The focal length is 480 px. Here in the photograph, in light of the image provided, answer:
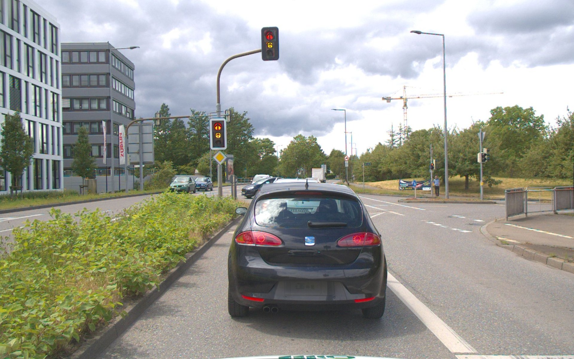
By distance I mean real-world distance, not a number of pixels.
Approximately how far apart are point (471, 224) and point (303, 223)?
41.8 feet

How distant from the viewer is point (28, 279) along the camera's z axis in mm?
5271

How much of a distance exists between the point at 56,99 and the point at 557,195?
51.1m

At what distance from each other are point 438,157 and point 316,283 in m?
43.6

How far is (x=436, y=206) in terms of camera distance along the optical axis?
2563 cm

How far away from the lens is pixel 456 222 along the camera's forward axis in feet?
56.0

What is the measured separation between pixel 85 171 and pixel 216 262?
137ft

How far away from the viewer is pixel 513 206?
674 inches

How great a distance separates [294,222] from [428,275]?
3.43 metres

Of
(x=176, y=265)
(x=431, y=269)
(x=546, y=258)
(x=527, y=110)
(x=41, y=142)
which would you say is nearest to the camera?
(x=176, y=265)

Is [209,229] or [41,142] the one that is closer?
[209,229]

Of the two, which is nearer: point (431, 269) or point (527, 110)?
point (431, 269)

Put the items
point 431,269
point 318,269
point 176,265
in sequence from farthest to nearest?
point 431,269 → point 176,265 → point 318,269

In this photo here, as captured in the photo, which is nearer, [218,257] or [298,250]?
[298,250]

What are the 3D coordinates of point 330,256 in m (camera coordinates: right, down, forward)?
(0.39, 0.75, 4.75)

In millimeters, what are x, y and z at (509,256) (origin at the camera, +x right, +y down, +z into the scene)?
(4332, 1520, 9590)

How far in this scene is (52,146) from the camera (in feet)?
169

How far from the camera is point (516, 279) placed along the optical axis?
7.51 meters

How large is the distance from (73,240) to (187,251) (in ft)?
6.19

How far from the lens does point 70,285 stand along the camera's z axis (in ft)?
17.4

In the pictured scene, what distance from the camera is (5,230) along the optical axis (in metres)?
14.2

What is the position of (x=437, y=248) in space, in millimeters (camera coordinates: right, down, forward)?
(3239, 1525, 10706)

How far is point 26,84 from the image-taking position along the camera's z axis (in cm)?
4636
